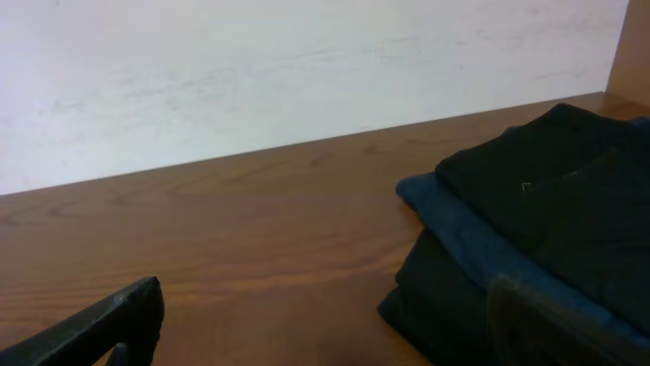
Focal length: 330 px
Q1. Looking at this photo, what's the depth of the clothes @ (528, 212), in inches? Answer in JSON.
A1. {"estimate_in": 11.8}

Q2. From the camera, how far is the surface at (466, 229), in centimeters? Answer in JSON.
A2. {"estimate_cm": 30.7}

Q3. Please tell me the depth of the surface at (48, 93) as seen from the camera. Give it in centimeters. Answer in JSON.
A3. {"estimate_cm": 53.7}

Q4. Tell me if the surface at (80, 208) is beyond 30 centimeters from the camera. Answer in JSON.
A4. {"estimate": true}

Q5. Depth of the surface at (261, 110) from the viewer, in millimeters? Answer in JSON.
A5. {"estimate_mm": 573}

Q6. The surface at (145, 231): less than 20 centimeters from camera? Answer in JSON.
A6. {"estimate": false}

